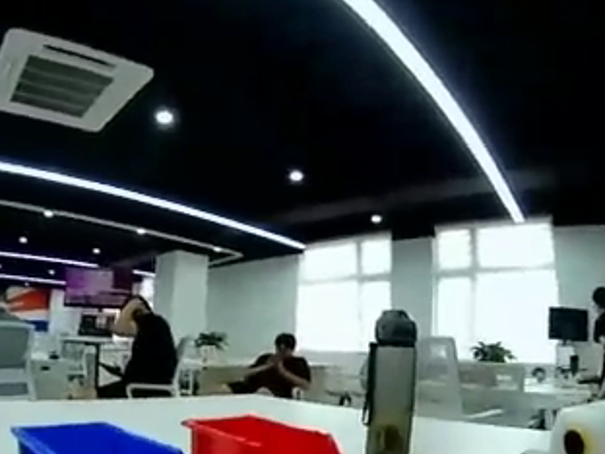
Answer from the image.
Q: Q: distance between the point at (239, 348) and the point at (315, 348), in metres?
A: ~1.18 meters
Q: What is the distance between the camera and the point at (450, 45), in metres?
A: ~2.38 meters
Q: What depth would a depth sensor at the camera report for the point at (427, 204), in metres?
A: ~4.97 meters
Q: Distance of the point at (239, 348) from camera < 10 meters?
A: yes
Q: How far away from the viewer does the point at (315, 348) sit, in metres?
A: ~5.49 meters
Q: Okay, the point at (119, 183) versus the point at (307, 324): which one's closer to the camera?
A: the point at (119, 183)
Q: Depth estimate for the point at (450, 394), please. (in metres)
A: ~1.47 meters
